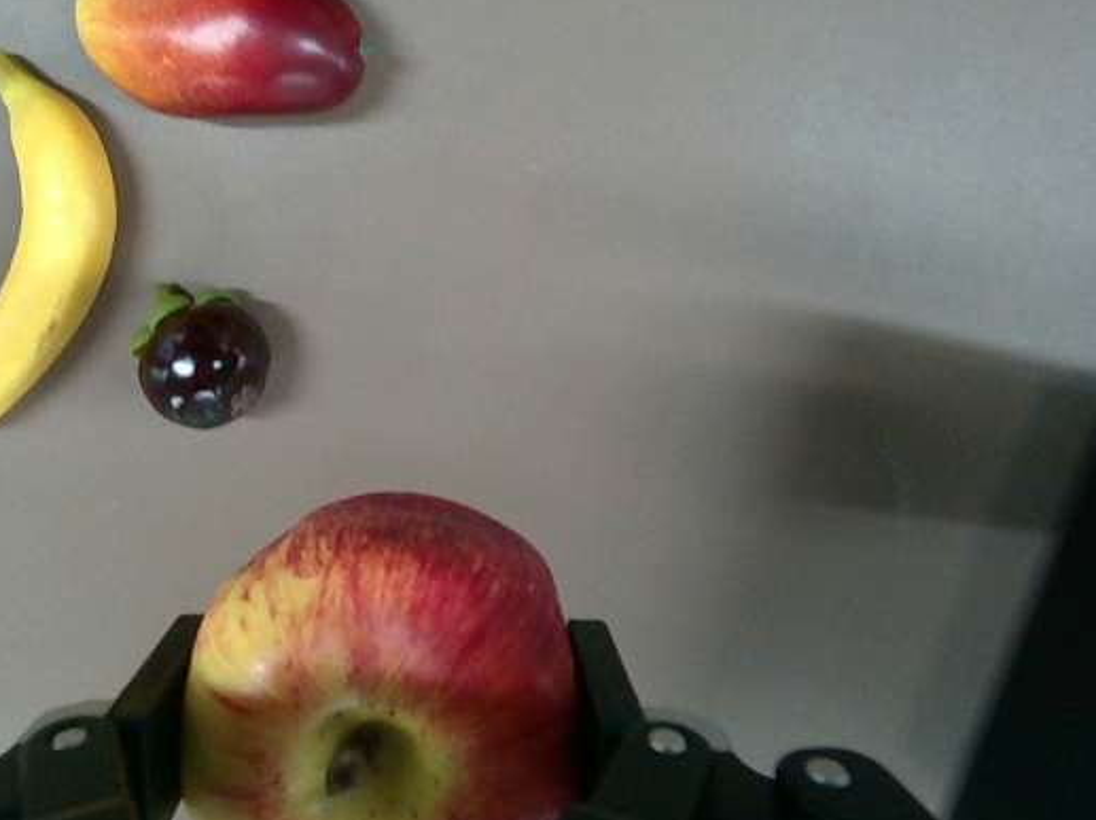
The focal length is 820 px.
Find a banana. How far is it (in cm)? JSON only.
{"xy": [22, 263], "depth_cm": 37.1}
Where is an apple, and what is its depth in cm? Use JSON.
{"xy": [382, 683], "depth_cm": 12.6}
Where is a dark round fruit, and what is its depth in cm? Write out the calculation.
Location: (204, 359)
Edges: (148, 401), (260, 327)
Size in pixels = √((260 - 148)² + (401 - 327)²) = 134 px
True size ≈ 6.0 cm
Depth = focal length × true size / size in pixels = 820 × 6.0 / 134 = 36.7 cm
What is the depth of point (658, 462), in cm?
41.9
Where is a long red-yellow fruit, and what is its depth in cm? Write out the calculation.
Location: (223, 32)
Edges: (82, 40), (361, 31)
Size in pixels = √((361 - 82)² + (40 - 31)²) = 279 px
True size ≈ 11.5 cm
Depth = focal length × true size / size in pixels = 820 × 11.5 / 279 = 33.8 cm
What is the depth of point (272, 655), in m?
0.126
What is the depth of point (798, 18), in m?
0.356
